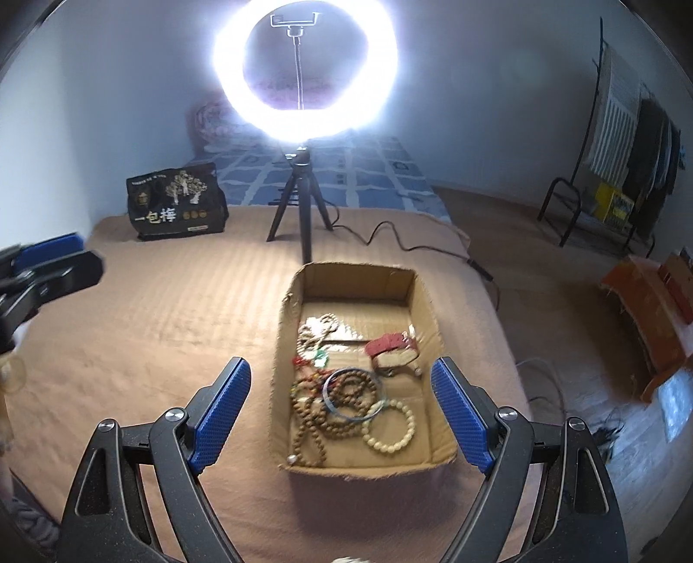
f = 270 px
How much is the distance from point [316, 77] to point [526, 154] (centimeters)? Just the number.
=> 185.1
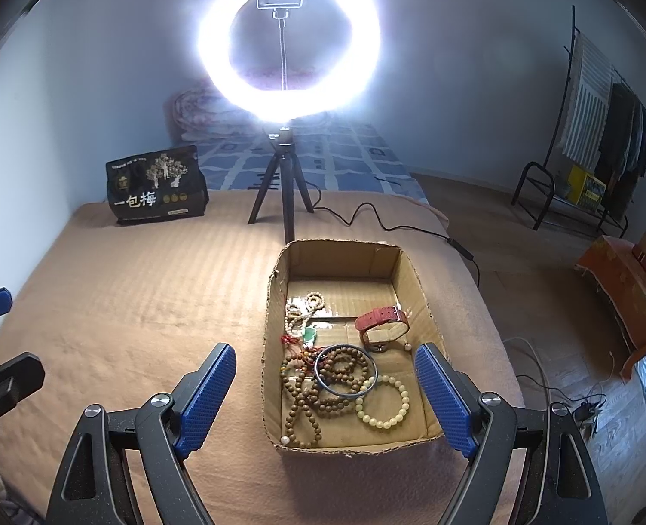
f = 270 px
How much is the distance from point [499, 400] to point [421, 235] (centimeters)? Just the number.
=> 48.0
